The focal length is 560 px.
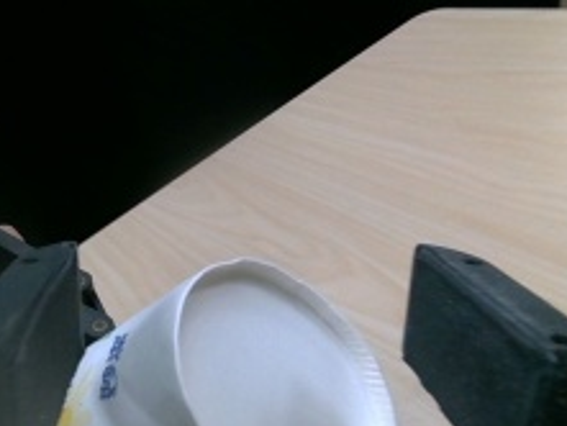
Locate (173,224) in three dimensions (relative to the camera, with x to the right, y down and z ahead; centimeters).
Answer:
(-9.6, 1.0, 47.6)

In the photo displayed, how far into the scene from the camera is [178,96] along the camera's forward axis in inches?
37.52

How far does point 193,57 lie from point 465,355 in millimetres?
928

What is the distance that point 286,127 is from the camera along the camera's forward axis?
0.550 m

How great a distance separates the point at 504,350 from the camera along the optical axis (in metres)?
0.079

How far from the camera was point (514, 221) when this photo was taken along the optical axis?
35.4 cm

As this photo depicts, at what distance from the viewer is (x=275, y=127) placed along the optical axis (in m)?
0.558

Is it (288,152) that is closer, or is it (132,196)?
(288,152)

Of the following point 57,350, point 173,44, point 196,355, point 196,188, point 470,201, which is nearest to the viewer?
point 57,350

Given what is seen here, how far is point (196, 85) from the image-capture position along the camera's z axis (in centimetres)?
96.7

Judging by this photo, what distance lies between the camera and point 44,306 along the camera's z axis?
0.075 m

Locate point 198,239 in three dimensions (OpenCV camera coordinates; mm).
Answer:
(-69, 22, 445)

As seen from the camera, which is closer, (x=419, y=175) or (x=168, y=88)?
(x=419, y=175)

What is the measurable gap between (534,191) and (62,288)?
1.127 ft

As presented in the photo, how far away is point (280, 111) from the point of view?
1.909ft

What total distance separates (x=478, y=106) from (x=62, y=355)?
0.441 m

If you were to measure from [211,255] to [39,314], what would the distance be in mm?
353

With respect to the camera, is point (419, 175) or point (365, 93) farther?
point (365, 93)

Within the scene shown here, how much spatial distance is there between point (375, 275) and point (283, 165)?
0.576ft

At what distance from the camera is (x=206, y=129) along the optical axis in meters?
0.995

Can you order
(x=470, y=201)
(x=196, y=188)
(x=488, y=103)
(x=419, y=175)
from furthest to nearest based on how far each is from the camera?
(x=196, y=188) > (x=488, y=103) > (x=419, y=175) > (x=470, y=201)

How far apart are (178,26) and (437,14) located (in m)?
0.448

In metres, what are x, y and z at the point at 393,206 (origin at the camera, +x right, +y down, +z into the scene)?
(0.074, -0.004, 0.401)
